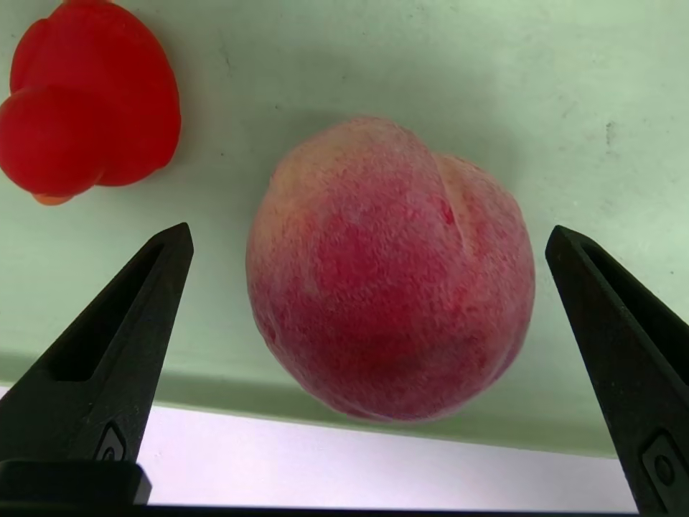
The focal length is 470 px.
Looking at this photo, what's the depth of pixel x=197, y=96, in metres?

About 0.139m.

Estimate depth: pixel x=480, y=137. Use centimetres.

About 14.0cm.

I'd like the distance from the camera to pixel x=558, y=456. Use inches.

About 7.6in.

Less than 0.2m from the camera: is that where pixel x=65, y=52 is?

Yes.

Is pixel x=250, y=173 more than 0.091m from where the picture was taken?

Yes.

